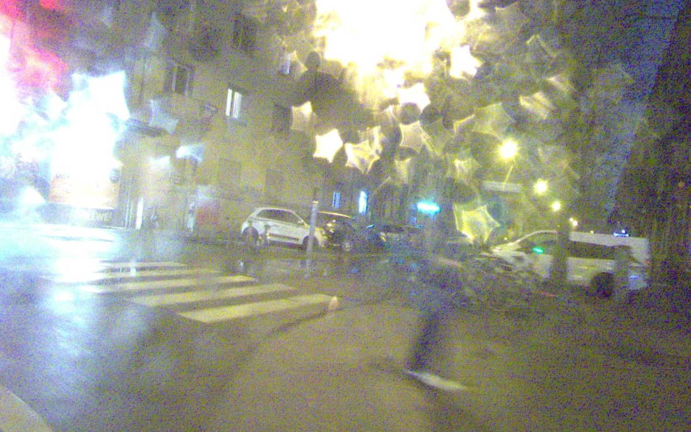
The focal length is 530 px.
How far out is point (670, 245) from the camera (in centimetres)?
3202

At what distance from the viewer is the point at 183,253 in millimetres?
13900

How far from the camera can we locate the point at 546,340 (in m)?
7.82

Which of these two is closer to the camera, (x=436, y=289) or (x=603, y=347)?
(x=436, y=289)

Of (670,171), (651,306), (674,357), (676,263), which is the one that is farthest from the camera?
(670,171)

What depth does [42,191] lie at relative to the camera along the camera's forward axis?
55.0 ft

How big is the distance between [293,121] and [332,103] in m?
3.30

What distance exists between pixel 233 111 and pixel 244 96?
1185mm

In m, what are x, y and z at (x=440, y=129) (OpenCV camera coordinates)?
(10.06, -8.90, 56.69)

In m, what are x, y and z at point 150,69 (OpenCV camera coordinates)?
(-7.58, -5.48, 20.48)

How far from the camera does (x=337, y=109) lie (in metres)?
32.9

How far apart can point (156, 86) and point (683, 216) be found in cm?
2746

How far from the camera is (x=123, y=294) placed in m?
20.2

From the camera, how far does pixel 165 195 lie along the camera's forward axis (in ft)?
71.5

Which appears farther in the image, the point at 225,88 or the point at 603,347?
the point at 225,88

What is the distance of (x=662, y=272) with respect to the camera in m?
32.0

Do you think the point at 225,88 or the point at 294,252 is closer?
the point at 294,252

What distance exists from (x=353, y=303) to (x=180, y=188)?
14.7m

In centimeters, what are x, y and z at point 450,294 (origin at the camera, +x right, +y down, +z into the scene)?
(100, 72, 510)

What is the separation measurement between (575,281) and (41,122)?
16896 mm

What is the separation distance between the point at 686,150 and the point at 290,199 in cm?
2200

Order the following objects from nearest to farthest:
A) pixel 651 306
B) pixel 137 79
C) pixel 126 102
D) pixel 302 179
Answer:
pixel 651 306, pixel 126 102, pixel 137 79, pixel 302 179

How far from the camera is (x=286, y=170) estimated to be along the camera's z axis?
30024mm
